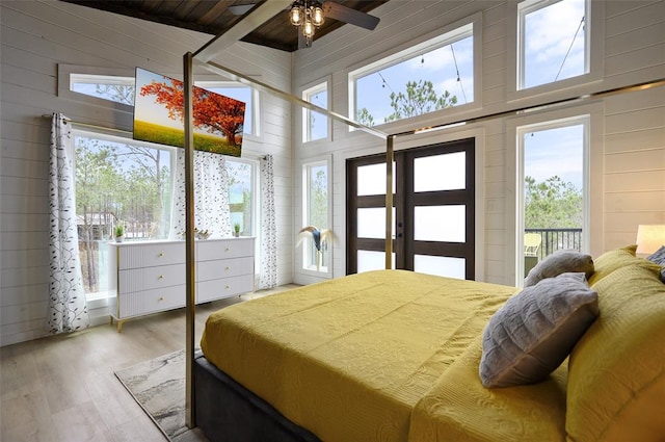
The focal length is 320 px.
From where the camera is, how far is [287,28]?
15.3ft

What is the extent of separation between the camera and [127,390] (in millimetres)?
2102

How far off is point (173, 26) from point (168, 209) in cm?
230

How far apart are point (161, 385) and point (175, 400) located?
10.3 inches

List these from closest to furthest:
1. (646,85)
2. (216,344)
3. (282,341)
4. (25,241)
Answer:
(282,341) < (216,344) < (646,85) < (25,241)

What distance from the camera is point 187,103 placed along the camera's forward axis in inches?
66.5

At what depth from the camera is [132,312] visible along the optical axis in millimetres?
3283

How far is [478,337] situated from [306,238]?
4020mm

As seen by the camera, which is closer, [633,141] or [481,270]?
[633,141]

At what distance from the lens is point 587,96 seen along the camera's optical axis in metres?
2.06

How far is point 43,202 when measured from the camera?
310 cm

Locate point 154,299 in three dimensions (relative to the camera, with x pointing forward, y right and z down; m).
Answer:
(3.45, -1.94, 0.85)

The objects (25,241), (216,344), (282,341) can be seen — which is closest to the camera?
(282,341)

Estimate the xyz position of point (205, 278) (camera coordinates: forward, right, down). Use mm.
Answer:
(3881, -1560, 700)

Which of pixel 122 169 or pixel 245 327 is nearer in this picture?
pixel 245 327

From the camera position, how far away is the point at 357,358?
1.12 m

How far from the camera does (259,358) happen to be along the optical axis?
4.30 ft

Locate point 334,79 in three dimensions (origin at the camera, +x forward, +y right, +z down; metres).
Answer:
(4.77, 0.02, -2.13)

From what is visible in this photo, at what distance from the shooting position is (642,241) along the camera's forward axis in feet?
7.16

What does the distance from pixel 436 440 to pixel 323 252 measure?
431 cm

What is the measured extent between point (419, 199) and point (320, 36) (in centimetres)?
300

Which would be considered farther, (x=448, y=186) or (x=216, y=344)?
(x=448, y=186)

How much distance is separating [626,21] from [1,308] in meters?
5.92
